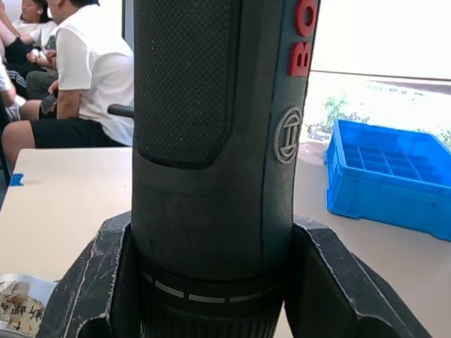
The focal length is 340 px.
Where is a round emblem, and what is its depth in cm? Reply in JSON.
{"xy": [288, 132], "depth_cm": 6.4}
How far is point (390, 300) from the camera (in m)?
0.059
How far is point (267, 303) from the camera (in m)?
0.076
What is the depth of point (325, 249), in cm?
6.9
